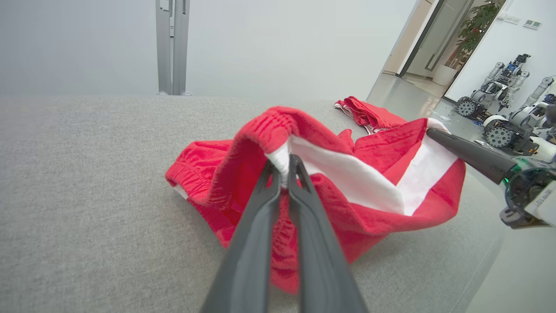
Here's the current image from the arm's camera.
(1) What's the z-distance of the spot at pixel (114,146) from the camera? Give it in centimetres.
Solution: 23.8 centimetres
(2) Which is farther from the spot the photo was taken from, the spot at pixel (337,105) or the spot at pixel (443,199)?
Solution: the spot at pixel (337,105)
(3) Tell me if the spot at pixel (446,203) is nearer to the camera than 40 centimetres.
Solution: yes
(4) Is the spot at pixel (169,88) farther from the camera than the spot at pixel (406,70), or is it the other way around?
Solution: the spot at pixel (406,70)
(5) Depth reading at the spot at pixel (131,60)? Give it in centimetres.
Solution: 56.2 centimetres
